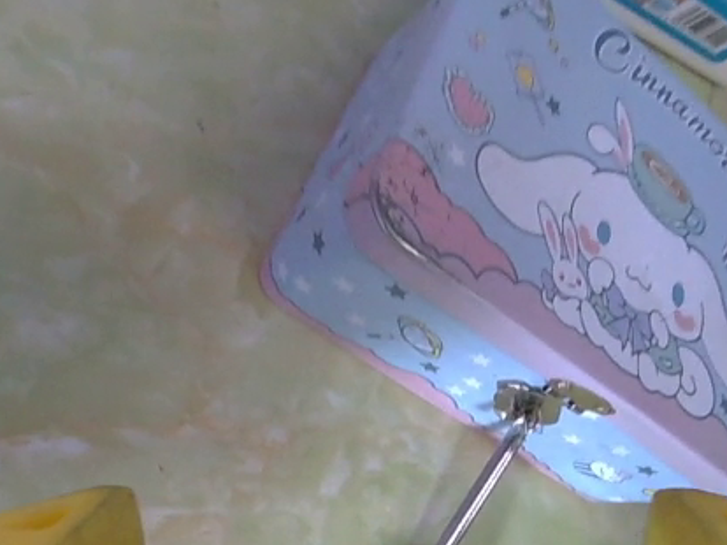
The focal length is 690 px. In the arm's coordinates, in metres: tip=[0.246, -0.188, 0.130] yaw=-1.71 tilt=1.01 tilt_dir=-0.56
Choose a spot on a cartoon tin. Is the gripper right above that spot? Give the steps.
Cartoon tin: at (596, 211)
Where the gripper would land: (156, 501)
Gap right in the picture ≈ 0.097 m
Gap up in the picture ≈ 0.082 m
Picture right, in the arm's axes = (cos(yaw), sin(yaw)) = (cos(-1.71), sin(-1.71)) = (-0.139, -0.990)
Picture up, in the arm's axes = (-sin(yaw), cos(yaw)) = (0.990, -0.139)
Move = gap right · picture right + gap up · picture up = 0.097 · (-0.139, -0.990) + 0.082 · (0.990, -0.139) = (0.068, -0.107) m
Goal = tip + move = (0.246, -0.188) + (0.068, -0.107) = (0.314, -0.295) m
Distance to move = √(0.068² + (-0.107)²) = 0.127 m
Lined up (within 0.02 m)? 0.127 ≥ 0.02, so no
